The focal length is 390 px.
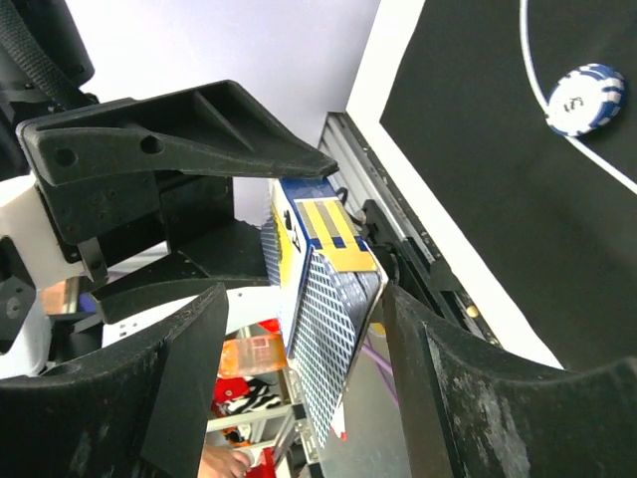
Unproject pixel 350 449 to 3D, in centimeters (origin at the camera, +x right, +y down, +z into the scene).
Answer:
(4.7, 33.0, 61.4)

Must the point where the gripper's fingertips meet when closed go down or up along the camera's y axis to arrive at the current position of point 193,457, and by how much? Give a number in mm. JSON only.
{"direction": "down", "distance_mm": 39}

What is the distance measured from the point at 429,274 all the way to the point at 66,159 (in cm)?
35.4

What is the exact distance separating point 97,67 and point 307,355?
0.50m

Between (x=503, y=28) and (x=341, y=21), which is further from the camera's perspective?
(x=341, y=21)

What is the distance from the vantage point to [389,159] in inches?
18.83

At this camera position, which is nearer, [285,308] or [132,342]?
[132,342]

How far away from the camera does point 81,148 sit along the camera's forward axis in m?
0.15

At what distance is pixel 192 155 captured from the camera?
0.17 m

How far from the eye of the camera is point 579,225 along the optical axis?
0.27 m

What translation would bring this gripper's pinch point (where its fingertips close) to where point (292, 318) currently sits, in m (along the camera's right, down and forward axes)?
(-0.006, 0.013, 0.018)

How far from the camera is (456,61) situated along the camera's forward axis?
366 millimetres

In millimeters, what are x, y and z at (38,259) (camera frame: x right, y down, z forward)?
(-137, 9, 187)

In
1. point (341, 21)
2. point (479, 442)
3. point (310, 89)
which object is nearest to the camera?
point (479, 442)

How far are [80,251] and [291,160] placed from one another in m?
0.12

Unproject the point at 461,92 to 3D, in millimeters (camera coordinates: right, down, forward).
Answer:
(131, -139, 362)

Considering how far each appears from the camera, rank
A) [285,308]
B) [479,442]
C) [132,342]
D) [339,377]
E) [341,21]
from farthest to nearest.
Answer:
[341,21], [285,308], [339,377], [132,342], [479,442]

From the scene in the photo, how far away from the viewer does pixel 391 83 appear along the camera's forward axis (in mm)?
465

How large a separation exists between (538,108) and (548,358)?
0.19 m

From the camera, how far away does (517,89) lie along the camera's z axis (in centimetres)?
30.6

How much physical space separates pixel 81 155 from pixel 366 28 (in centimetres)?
49.6

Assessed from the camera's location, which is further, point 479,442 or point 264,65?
point 264,65

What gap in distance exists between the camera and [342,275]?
127mm

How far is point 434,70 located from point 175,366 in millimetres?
394

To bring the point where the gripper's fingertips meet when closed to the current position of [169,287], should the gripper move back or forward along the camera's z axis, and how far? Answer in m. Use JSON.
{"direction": "forward", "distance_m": 0.066}

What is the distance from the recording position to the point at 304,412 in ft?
2.65

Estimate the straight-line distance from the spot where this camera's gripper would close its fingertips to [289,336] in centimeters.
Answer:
3.4
